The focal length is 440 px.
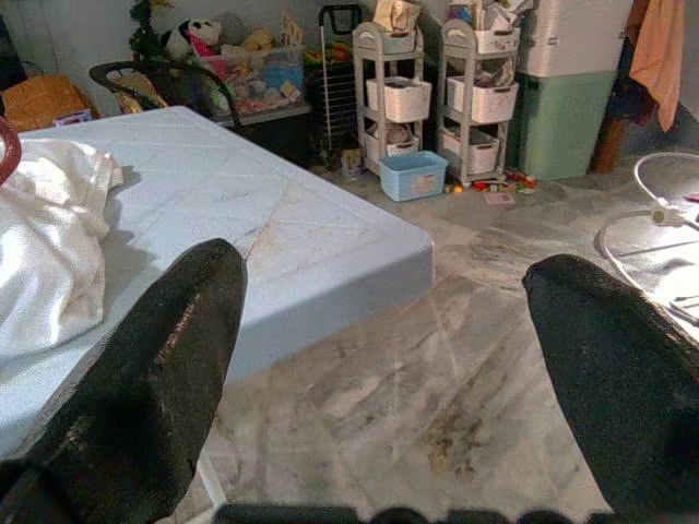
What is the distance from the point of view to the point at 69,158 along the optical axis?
0.471m

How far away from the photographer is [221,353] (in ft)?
0.271

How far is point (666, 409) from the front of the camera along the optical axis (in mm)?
62

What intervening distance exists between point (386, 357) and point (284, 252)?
94.8cm

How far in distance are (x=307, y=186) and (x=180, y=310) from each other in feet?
1.357

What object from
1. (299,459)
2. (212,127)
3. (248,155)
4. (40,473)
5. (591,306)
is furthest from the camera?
(299,459)

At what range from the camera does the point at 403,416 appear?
107.3 cm

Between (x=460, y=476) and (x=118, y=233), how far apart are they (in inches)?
33.26

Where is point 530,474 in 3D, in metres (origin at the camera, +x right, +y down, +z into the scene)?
(0.378, 0.456, 0.935)

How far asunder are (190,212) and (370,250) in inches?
7.78

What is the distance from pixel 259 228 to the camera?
0.396 m

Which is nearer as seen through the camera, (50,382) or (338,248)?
(50,382)

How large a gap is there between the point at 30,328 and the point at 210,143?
44.5 cm

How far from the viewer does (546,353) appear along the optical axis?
0.312 ft

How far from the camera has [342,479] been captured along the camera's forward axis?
943mm

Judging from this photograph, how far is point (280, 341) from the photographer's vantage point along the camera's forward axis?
11.81 inches

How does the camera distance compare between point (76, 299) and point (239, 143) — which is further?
point (239, 143)

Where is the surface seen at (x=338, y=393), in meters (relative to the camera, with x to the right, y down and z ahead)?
(-0.032, 0.349, 1.142)

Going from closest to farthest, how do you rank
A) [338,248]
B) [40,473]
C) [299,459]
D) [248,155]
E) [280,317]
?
[40,473] → [280,317] → [338,248] → [248,155] → [299,459]

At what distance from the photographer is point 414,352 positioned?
4.128ft

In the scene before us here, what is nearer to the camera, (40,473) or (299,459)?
(40,473)

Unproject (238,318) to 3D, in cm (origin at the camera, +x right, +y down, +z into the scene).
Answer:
(-2.4, 1.3, 9.6)

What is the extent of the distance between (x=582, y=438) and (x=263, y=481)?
999mm
